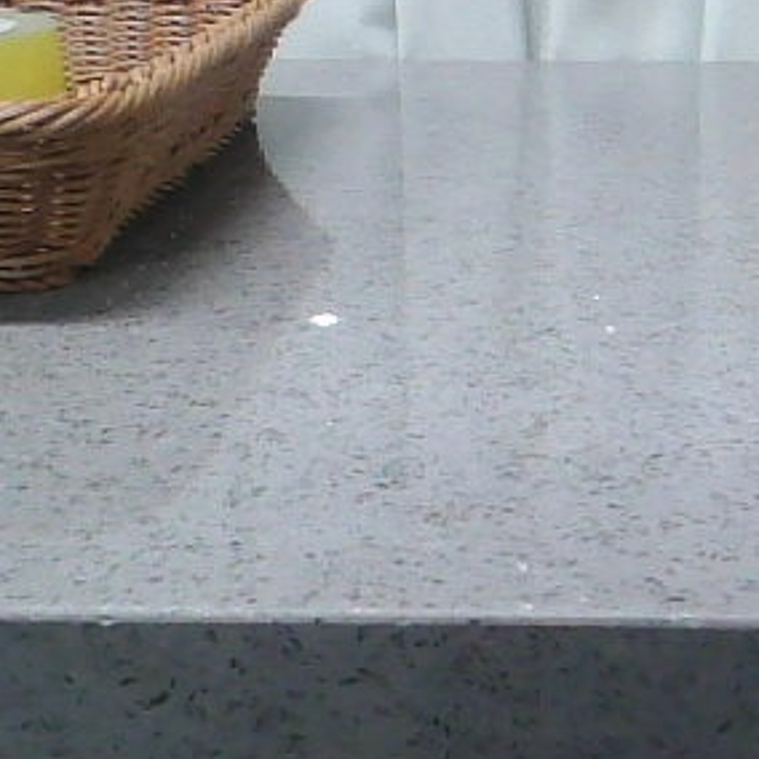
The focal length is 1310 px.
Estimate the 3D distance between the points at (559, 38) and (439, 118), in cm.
9.3
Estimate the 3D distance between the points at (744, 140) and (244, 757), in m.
0.66
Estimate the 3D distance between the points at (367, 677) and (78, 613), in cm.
5.7
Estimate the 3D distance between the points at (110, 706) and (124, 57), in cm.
49.5
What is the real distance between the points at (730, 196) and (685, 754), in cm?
64.0
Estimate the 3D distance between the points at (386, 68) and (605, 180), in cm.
15.8
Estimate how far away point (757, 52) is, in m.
0.83
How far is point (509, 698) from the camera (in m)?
0.26
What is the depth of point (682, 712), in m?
0.26
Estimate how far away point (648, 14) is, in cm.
83.4
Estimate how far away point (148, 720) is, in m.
0.26
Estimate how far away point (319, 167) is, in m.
0.86
